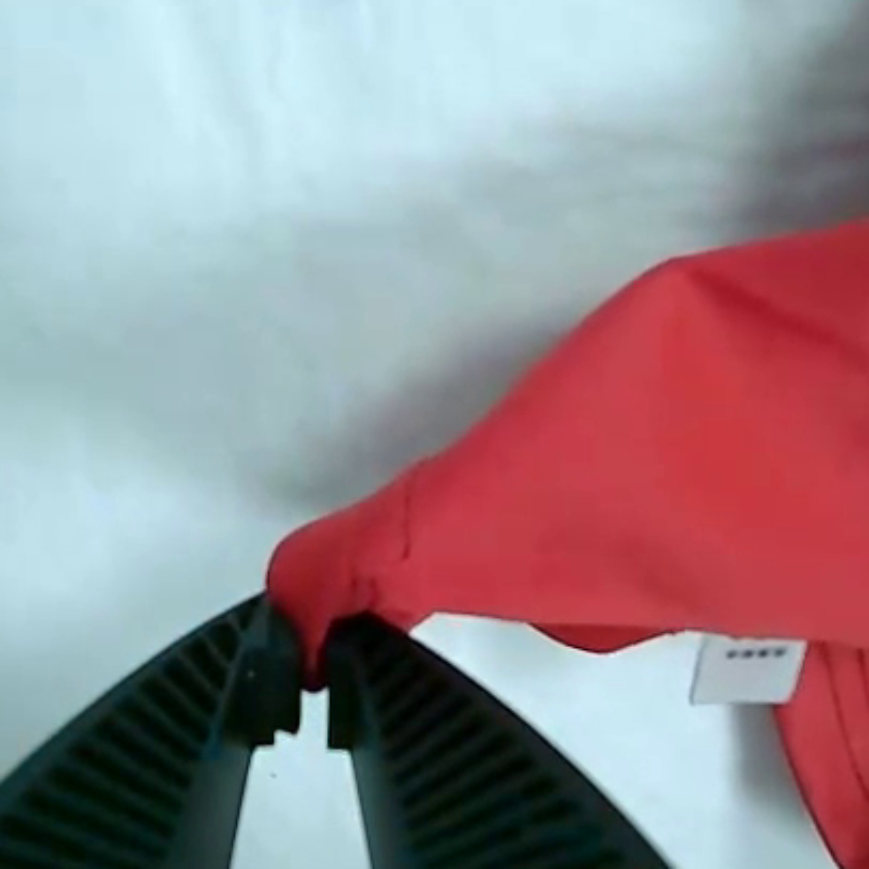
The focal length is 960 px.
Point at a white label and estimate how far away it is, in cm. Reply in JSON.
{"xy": [737, 668], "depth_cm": 18.3}
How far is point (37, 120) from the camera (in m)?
0.15
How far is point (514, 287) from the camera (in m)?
0.16
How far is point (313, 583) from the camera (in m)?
0.14
